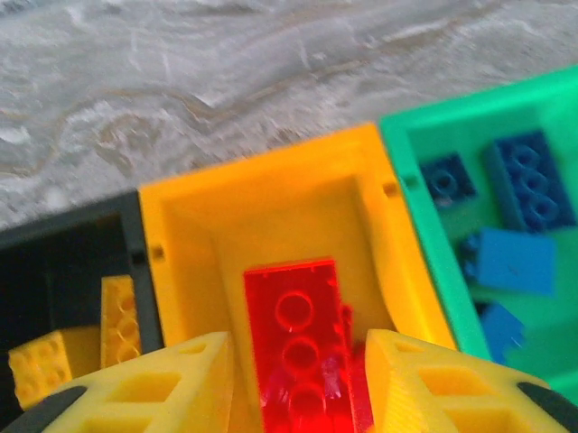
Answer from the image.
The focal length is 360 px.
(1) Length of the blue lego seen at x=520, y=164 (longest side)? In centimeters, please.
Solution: 5.9
